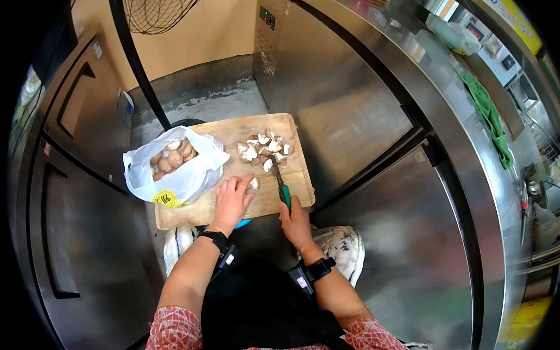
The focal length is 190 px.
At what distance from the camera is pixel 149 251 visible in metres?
0.719

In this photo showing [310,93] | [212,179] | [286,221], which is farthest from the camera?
[310,93]

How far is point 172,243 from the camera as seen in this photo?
1.143 feet

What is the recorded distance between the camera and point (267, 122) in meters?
0.617

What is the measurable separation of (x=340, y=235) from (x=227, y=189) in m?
0.303

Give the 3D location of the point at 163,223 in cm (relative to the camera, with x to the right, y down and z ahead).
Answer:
(-34.5, 13.9, 45.9)

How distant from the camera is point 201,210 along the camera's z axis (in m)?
0.485

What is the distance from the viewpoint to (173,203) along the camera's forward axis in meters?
0.413

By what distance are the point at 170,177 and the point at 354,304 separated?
0.504 m

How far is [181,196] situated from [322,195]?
45.6 cm

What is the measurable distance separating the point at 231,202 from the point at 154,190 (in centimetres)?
21.2

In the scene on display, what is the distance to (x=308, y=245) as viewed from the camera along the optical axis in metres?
0.370

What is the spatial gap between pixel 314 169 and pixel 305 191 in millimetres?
112

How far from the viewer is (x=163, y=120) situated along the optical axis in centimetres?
63.3

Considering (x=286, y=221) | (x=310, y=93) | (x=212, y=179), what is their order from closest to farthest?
(x=286, y=221)
(x=212, y=179)
(x=310, y=93)

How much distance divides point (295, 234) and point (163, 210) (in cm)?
38.8

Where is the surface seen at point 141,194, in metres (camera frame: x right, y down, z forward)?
(-0.367, 0.048, 0.393)

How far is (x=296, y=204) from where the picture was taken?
0.426 m

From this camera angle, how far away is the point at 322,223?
0.772 m

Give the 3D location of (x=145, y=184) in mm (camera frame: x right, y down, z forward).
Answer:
(-369, 23, 414)

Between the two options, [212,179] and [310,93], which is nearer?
[212,179]
